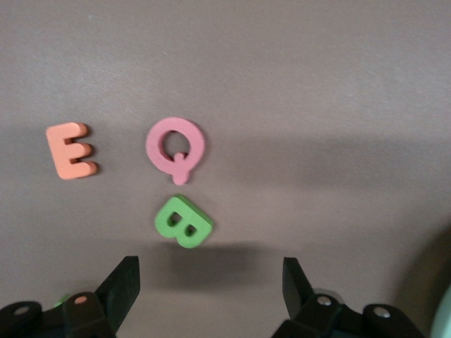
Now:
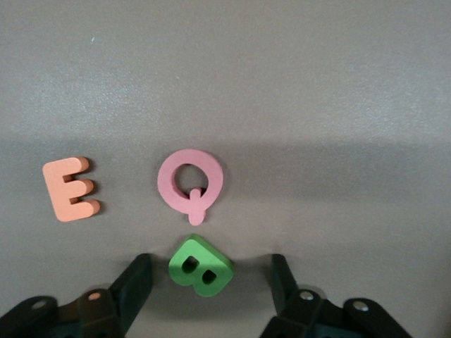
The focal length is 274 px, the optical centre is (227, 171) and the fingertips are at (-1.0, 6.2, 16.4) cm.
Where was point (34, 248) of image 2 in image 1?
[39, 204]
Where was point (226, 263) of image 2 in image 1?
[205, 219]
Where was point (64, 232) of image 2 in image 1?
[65, 189]
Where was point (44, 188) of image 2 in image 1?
[47, 149]
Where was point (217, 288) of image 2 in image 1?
[197, 240]
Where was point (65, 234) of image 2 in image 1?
[65, 191]
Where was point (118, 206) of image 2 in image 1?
[112, 168]
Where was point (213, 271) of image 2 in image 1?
[194, 226]
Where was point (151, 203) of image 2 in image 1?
[141, 165]
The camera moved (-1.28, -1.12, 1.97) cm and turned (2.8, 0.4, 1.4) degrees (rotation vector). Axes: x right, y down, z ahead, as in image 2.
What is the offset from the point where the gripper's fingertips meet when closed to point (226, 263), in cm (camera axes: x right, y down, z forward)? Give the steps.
In image 1: (205, 219)
Lens distortion: small
Corrected for the turn = (205, 219) rotated by (-2.8, -0.4, -1.4) degrees = (204, 234)
Parallax in y = 234 - 263 = -29 px
Pixels from centre = 234 - 171 = 63 px
Depth = (focal length × move down - pixels from centre × move ahead) / parallax = (274 × (-1.12) - 63 × 1.97) / (-29) = (-306.88 - 124.11) / (-29) = -430.99 / (-29) = 14.9 cm
Right of the camera = (x - centre x) × depth / focal length = (226 - 227) × 14.9 / 274 = -0.1 cm
Down from the camera = (y - centre y) × depth / focal length = (263 - 171) × 14.9 / 274 = 5.0 cm
From the fingertips = (right, down, depth) - fingertips = (-0.1, 5.0, 14.9) - (-1.0, 6.2, 16.4) = (0.9, -1.2, -1.5) cm
Between the fingers? maybe
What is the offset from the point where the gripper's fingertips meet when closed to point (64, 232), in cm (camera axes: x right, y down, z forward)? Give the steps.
In image 1: (65, 189)
Lens distortion: small
Corrected for the turn = (65, 189) rotated by (-2.8, -0.4, -1.4) degrees = (62, 207)
Parallax in y = 207 - 232 = -25 px
Pixels from centre = 207 - 171 = 36 px
Depth = (focal length × move down - pixels from centre × move ahead) / parallax = (274 × (-1.12) - 36 × 1.97) / (-25) = (-306.88 - 70.92) / (-25) = -377.8 / (-25) = 15.1 cm
Right of the camera = (x - centre x) × depth / focal length = (64 - 227) × 15.1 / 274 = -9.0 cm
Down from the camera = (y - centre y) × depth / focal length = (232 - 171) × 15.1 / 274 = 3.4 cm
From the fingertips = (right, down, depth) - fingertips = (-9.0, 3.4, 15.1) - (-1.0, 6.2, 16.4) = (-8.0, -2.8, -1.3) cm
Between the fingers? no
